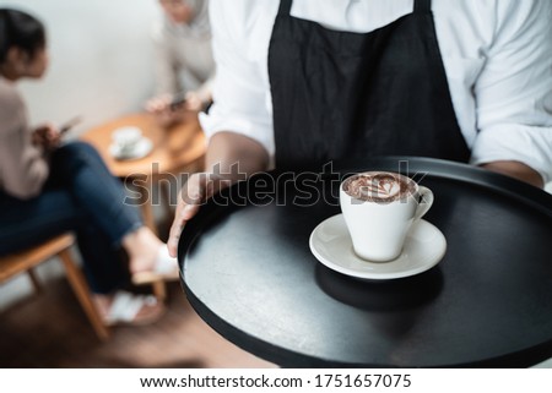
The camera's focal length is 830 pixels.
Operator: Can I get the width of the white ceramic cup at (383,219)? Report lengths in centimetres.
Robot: 9.5
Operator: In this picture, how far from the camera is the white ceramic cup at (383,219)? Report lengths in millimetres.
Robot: 890
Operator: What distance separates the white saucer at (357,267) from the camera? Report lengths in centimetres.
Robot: 90.0
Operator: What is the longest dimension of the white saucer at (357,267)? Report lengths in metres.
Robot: 0.146
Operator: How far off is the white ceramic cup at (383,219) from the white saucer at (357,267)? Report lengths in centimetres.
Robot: 6.0
